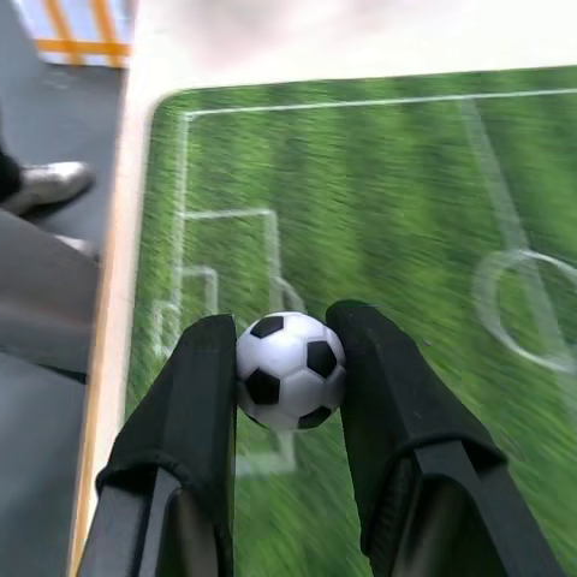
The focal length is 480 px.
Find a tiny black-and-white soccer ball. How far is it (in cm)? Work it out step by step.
Pixel: (291, 368)
Endpoints: (291, 311), (291, 432)
Size in pixels = 432 - 311 = 121 px
Real size ≈ 2.1 cm
Depth = focal length * real size / size in pixels = 480 * 2.1 / 121 = 8.3 cm
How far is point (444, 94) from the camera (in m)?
0.17
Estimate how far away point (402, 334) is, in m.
0.08
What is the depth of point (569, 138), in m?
0.16
